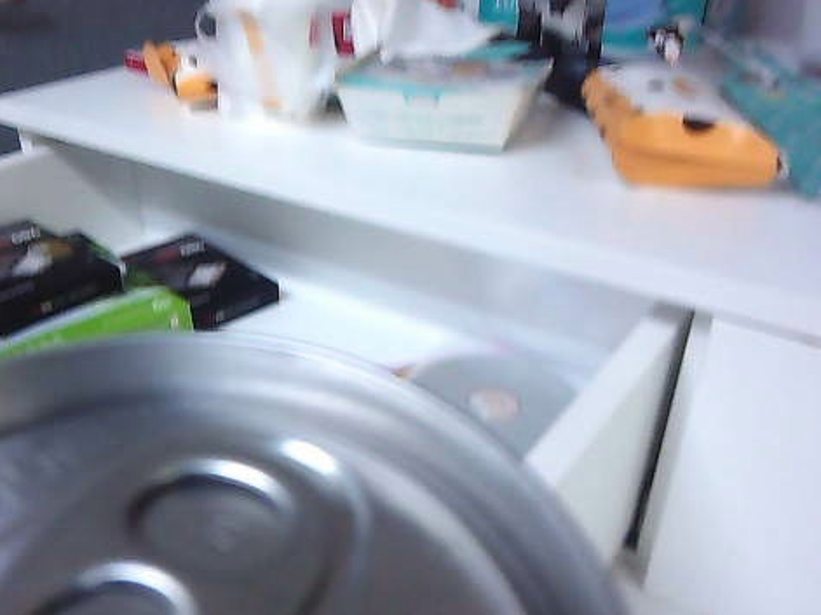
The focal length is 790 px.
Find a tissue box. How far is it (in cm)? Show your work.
Position in the image: (469, 101)
Edges: (338, 87), (531, 101)
Apparent span = √((531 - 338)² + (101 - 87)²) = 194 px
Physical span ≈ 13.1 cm
Distance from the camera = focal length × physical span / apparent span = 790 × 13.1 / 194 = 53.3 cm
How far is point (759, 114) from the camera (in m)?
0.56
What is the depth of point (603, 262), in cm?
41.0
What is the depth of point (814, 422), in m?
0.38
